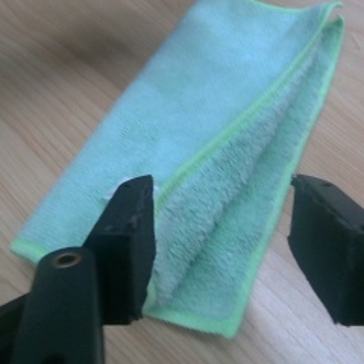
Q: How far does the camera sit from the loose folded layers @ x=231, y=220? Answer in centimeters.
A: Roughly 18 cm.
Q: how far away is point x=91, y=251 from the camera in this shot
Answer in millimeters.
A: Roughly 74 mm.
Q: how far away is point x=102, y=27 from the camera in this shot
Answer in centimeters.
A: Roughly 29 cm.
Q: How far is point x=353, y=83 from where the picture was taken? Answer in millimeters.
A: Roughly 227 mm.
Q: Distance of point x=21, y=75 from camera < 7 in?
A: No.
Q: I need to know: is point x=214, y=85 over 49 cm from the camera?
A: No.
